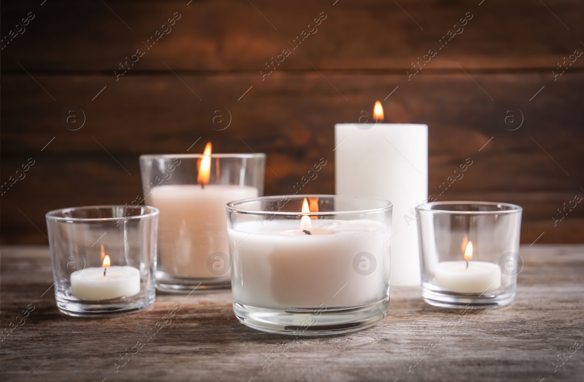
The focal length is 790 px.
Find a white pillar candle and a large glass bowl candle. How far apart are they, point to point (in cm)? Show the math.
White pillar candle: at (389, 180), depth ≈ 53.6 cm
Large glass bowl candle: at (310, 262), depth ≈ 43.7 cm
Gap in the image plane ≈ 7.3 cm
Depth gap = 53.6 - 43.7 = 9.9 cm
Straight-line distance = sqrt(gap in the image plane^2 + depth gap^2) = sqrt(7.3^2 + 9.9^2) = 12.3 cm
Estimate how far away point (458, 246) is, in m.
0.508
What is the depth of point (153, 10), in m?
0.717
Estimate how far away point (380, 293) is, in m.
0.457
